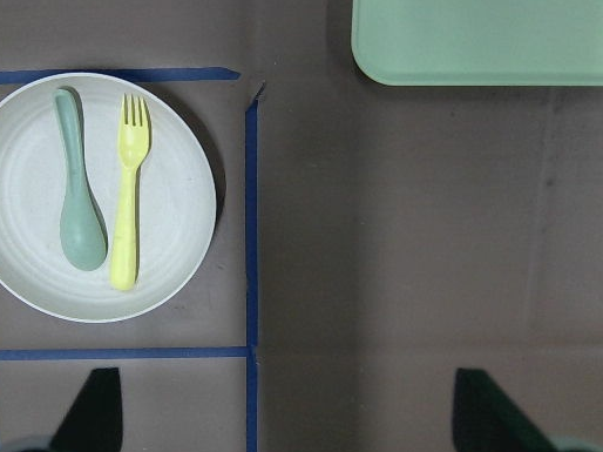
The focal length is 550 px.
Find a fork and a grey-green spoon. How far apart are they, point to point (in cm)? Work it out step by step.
Fork: at (135, 116), depth ≈ 43.2 cm
Grey-green spoon: at (82, 226), depth ≈ 45.2 cm
Difference in the image plane ≈ 9.9 cm
Depth difference = 45.2 - 43.2 = 2.0 cm
Distance = √(difference in the image plane² + depth difference²) = √(9.9² + 2.0²) = 10.1 cm
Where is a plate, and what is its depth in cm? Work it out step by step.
Pixel: (14, 167)
Edge pixels: (88, 73), (88, 322)
Size in the image = 322 - 73 = 249 px
True size ≈ 20.8 cm
Distance from the camera = focal length × true size / size in the image = 550 × 20.8 / 249 = 45.9 cm
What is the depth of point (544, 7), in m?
0.418
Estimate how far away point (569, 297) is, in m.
0.478
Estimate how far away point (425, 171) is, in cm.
45.0
